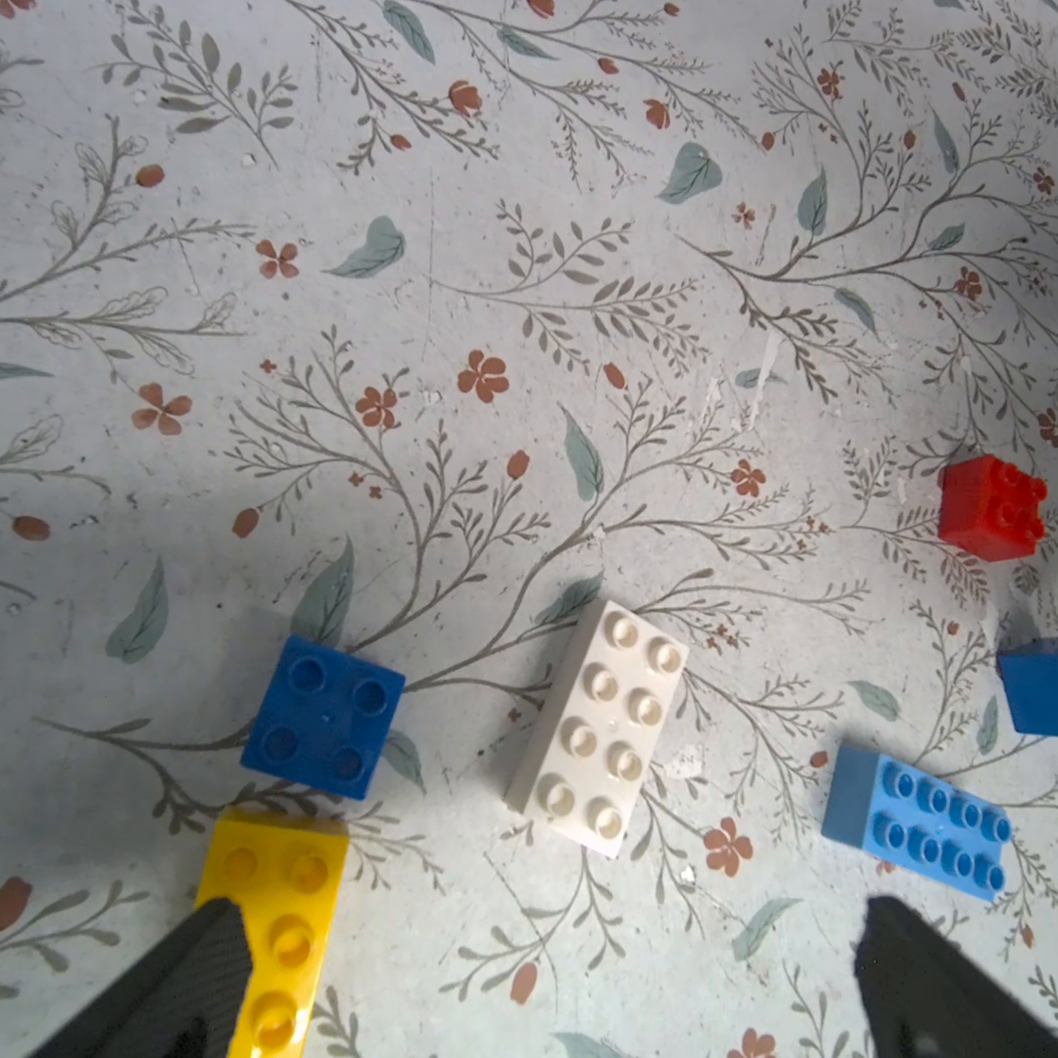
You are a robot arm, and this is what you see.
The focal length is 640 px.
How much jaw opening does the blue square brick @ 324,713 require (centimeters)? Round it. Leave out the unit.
3
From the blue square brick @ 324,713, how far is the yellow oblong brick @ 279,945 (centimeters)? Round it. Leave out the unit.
5
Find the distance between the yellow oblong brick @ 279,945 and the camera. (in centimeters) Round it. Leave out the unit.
15
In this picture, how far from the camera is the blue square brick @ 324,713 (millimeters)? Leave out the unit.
162
